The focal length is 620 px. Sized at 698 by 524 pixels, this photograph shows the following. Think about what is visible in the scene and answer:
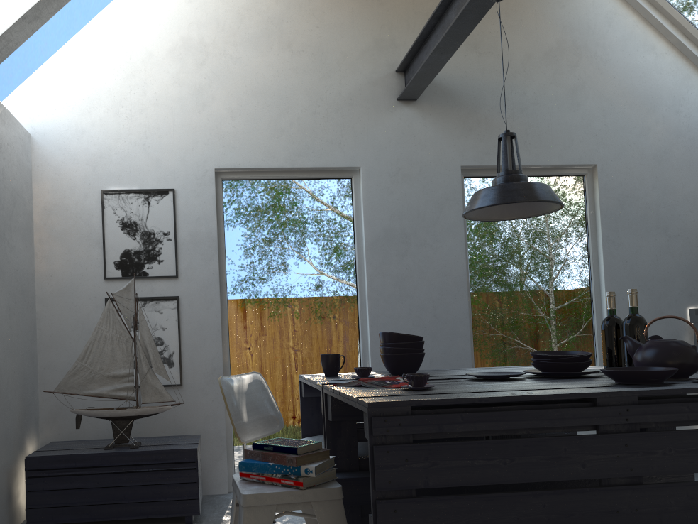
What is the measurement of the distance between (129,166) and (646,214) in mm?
3569

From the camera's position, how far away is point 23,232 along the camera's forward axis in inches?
141

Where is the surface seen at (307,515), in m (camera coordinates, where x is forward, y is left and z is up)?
(2.01, 0.14, -0.85)

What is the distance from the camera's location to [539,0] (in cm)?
471

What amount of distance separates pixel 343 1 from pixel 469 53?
93 cm

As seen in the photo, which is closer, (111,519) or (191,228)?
(111,519)

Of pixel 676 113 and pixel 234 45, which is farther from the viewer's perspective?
pixel 676 113

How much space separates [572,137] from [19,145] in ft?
12.0

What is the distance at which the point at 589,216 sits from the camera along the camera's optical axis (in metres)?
4.65

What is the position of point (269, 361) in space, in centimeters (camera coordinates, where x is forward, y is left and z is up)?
(409, 54, -66)

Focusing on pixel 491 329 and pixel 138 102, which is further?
pixel 491 329

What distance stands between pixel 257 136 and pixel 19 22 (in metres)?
1.59

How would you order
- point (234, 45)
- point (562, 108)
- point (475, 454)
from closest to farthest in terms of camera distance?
point (475, 454) → point (234, 45) → point (562, 108)

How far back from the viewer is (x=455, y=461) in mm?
1782

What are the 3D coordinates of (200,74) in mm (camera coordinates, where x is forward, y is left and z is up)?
(4152, 973, 1240)

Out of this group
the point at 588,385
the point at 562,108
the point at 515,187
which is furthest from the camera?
the point at 562,108

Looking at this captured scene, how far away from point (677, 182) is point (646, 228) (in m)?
0.41

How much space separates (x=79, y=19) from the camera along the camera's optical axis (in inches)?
452

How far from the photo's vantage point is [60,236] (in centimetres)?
383

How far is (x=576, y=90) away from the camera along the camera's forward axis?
468 cm

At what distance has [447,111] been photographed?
4469mm

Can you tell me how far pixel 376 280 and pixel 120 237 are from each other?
1701mm

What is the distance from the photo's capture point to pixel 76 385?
3.31m
